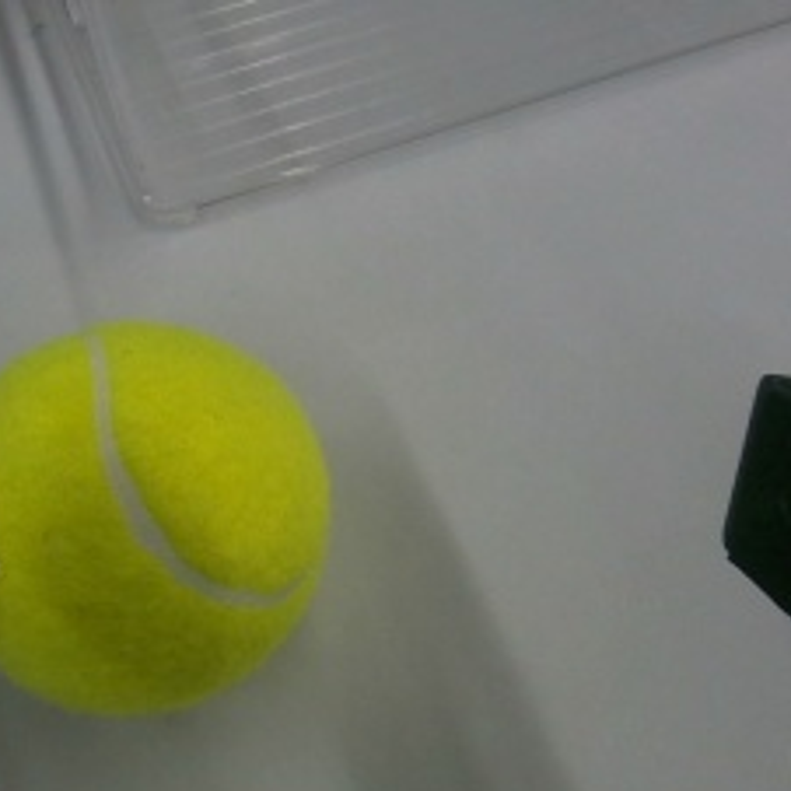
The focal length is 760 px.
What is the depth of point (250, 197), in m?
0.22
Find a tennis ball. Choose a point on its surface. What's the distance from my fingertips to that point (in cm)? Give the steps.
Where the fingertips would meet: pixel (359, 463), depth: about 11.2 cm
Tennis ball: pixel (148, 449), depth: about 10.8 cm
Ahead = object depth - fingertip depth = 10.8 - 11.2 = -0.4 cm
Right of the fingertips: about -3.0 cm
Down from the fingertips: about -0.2 cm
Straight-line distance = sqrt(ahead^2 + right^2 + down^2) = sqrt((-0.4)^2 + (-3.0)^2 + (-0.2)^2) = 3.0 cm
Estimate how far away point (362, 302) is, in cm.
19.7
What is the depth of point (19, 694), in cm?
15.3
